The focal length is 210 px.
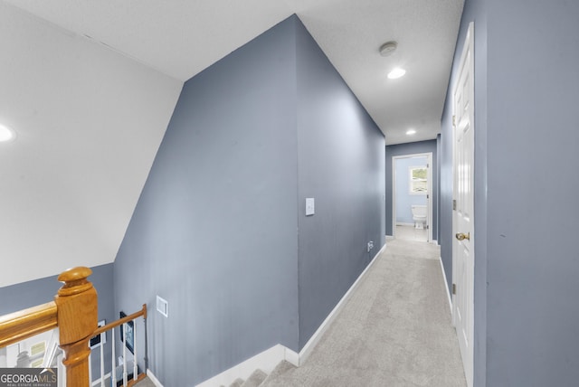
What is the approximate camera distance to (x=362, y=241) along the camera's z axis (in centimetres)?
294

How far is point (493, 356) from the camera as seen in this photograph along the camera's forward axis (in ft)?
2.87

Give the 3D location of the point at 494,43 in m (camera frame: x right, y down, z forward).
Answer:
(0.83, -0.61, 0.87)

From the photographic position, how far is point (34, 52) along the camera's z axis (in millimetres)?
1510

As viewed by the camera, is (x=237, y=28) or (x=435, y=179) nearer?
(x=237, y=28)

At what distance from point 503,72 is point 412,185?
7305 mm

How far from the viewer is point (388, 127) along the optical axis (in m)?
4.07

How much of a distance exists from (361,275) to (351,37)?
266 cm

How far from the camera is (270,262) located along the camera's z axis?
62.7 inches

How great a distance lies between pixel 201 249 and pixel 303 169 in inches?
52.1

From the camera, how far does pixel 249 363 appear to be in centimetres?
167

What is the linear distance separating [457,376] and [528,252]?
1.10 meters

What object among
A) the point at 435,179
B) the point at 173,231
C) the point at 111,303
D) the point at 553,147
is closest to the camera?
the point at 553,147

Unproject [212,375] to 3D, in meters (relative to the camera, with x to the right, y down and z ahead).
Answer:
(-0.72, 1.70, 1.99)

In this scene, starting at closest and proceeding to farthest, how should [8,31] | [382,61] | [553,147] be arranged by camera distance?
[553,147]
[8,31]
[382,61]

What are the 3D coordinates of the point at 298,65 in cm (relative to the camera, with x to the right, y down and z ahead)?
(7, -90, 150)

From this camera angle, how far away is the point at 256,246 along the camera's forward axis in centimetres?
166

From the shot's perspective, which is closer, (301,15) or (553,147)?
(553,147)

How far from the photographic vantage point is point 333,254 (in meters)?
2.03

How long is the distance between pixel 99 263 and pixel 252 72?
399 cm

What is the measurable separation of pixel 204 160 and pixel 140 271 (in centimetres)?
217

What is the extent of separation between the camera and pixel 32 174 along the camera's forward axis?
6.83 ft

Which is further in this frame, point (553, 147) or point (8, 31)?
point (8, 31)
